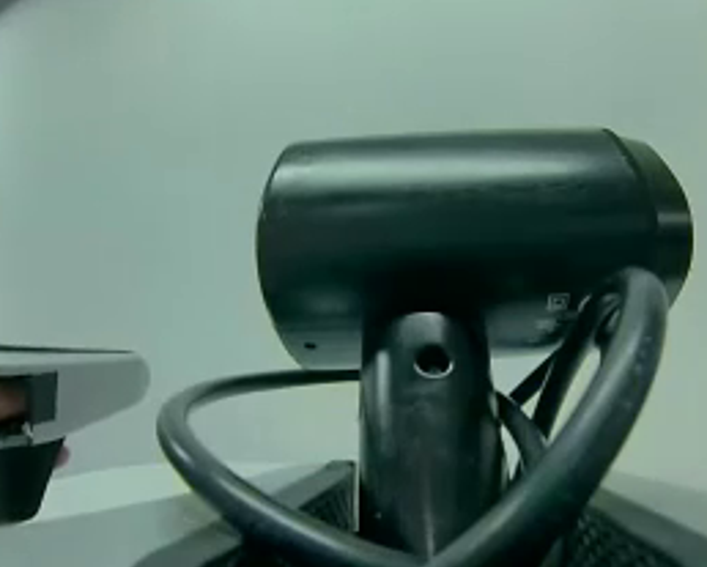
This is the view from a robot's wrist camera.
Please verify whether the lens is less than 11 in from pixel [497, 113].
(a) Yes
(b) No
(b) No
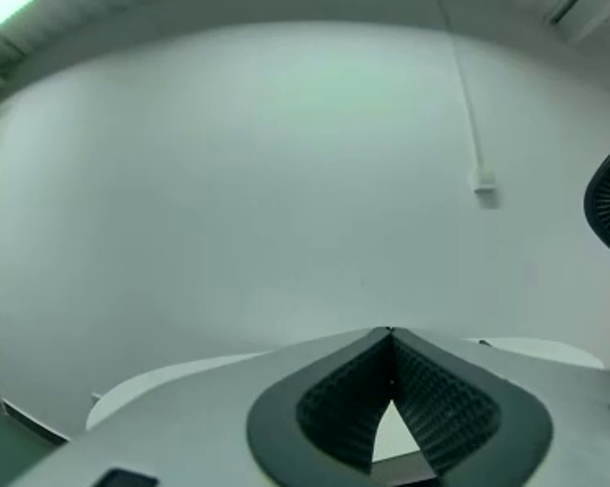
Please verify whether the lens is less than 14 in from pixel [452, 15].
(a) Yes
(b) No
(b) No
